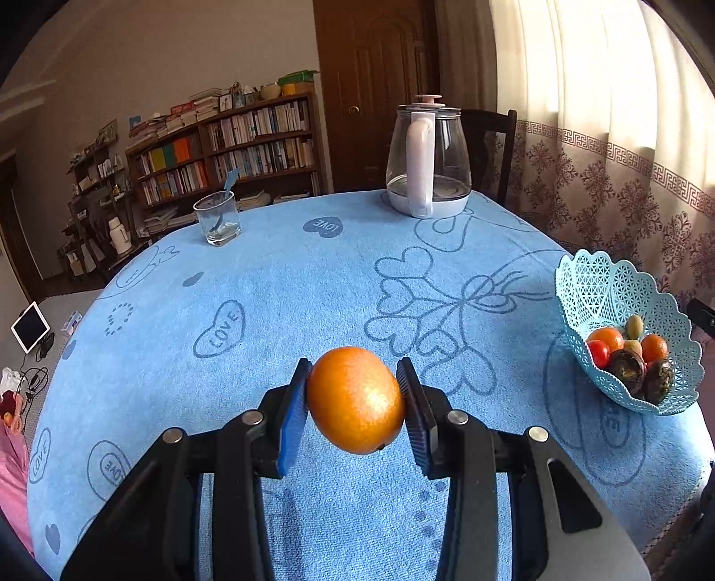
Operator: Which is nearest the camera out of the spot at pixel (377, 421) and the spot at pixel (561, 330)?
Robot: the spot at pixel (377, 421)
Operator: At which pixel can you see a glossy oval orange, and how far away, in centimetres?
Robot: (355, 400), 9 cm
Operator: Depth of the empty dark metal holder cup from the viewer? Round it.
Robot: There isn't an empty dark metal holder cup in this view.
